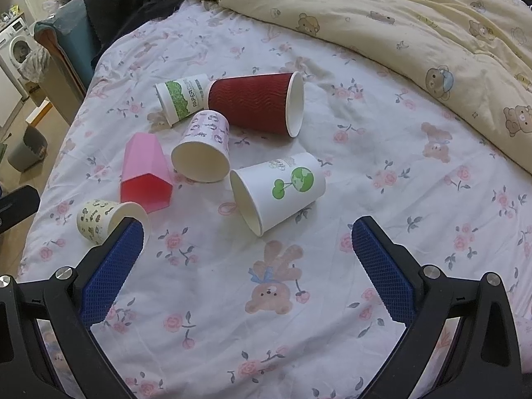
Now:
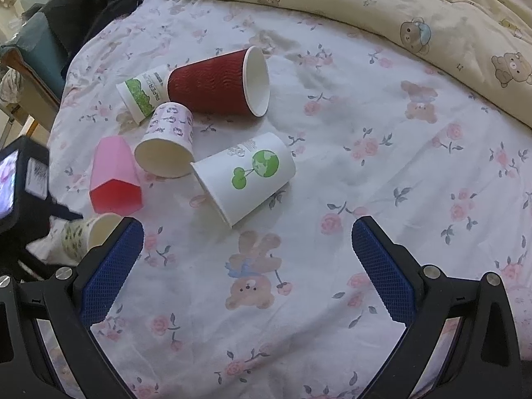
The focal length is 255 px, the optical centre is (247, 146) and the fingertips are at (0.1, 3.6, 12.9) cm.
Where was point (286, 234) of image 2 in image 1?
[308, 247]
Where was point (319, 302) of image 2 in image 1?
[334, 311]
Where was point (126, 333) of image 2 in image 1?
[135, 327]
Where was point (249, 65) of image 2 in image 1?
[293, 89]
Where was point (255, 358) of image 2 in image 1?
[271, 359]
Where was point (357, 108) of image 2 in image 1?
[381, 143]
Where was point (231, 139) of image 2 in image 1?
[265, 154]
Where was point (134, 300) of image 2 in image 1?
[149, 296]
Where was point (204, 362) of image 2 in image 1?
[217, 361]
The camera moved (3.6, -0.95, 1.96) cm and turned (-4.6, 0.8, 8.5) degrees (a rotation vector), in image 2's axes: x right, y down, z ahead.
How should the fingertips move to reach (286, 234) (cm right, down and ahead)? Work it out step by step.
In image 1: (308, 247)
Lens distortion: too large to triangulate
Estimated depth ≈ 23.0 cm
Right of the camera ≈ 3.7 cm
Down from the camera ≈ 8.3 cm
From the fingertips = (right, down, depth) − fingertips = (3.7, 8.3, 23.0) − (0.1, 3.6, 12.9) = (3.6, 4.7, 10.1) cm
Would closing now pinch that exact spot? no
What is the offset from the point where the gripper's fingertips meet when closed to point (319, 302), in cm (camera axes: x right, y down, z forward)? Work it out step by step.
In image 1: (334, 311)
Lens distortion: too large to triangulate
Estimated depth ≈ 17.9 cm
Right of the camera ≈ 6.0 cm
Down from the camera ≈ 13.1 cm
From the fingertips = (right, down, depth) − fingertips = (6.0, 13.1, 17.9) − (0.1, 3.6, 12.9) = (5.9, 9.5, 5.0) cm
Would closing now pinch that exact spot? no
